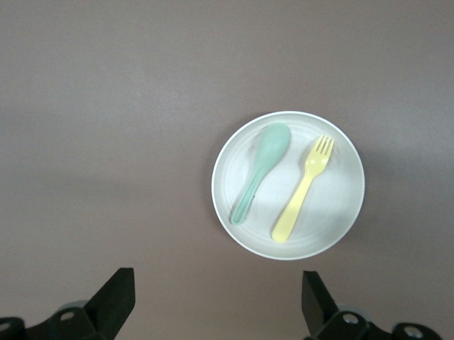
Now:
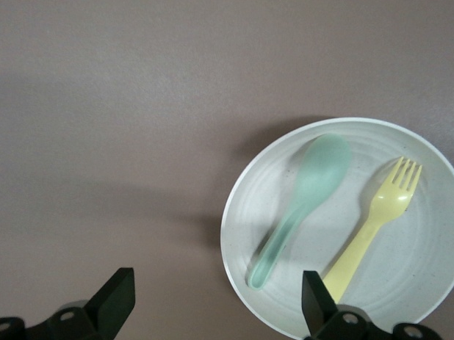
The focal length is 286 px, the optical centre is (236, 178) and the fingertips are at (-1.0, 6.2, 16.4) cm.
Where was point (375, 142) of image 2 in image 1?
[305, 126]
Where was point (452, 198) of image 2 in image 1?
[353, 159]
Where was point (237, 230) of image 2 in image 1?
[222, 186]
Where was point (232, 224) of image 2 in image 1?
[219, 182]
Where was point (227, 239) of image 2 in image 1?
[216, 192]
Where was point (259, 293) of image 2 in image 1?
[238, 228]
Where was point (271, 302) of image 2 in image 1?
[246, 234]
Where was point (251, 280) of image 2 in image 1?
[232, 219]
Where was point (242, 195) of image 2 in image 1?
[224, 163]
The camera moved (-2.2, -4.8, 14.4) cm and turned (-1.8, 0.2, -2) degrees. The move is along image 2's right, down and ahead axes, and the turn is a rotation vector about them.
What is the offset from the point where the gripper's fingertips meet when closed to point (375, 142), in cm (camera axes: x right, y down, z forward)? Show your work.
Match in image 1: (305, 126)
Lens distortion: small
With the camera's turn undone = (305, 126) rotated by (1.8, -0.2, 2) degrees = (306, 119)
Shift in x = 306 - 375 = -69 px
Pixels from centre = 306 - 236 = 70 px
Depth = (focal length × move right - pixels from centre × move ahead) / shift = (286 × (-2.2) - 70 × 14.4) / (-69) = (-629.2 - 1008) / (-69) = -1637.2 / (-69) = 23.7 cm
Right of the camera = (x - centre x) × depth / focal length = (375 - 236) × 23.7 / 286 = 11.5 cm
Down from the camera = (y - centre y) × depth / focal length = (142 - 178) × 23.7 / 286 = -3.0 cm
Offset = (right, down, depth) - fingertips = (11.5, -3.0, 23.7) - (-1.0, 6.2, 16.4) = (12.5, -9.2, 7.3) cm
Between the fingers? no
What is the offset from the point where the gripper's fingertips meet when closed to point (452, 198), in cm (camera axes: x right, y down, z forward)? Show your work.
Match in image 1: (353, 159)
Lens distortion: small
With the camera's turn undone = (353, 159) rotated by (1.8, -0.2, 2) degrees = (353, 154)
Shift in x = 353 - 452 = -99 px
Pixels from centre = 353 - 236 = 117 px
Depth = (focal length × move right - pixels from centre × move ahead) / shift = (286 × (-2.2) - 117 × 14.4) / (-99) = (-629.2 - 1684.8) / (-99) = -2314 / (-99) = 23.4 cm
Right of the camera ≈ 18.0 cm
Down from the camera ≈ 1.6 cm
Offset = (right, down, depth) - fingertips = (18.0, 1.6, 23.4) - (-1.0, 6.2, 16.4) = (19.0, -4.6, 7.0) cm
Between the fingers? no
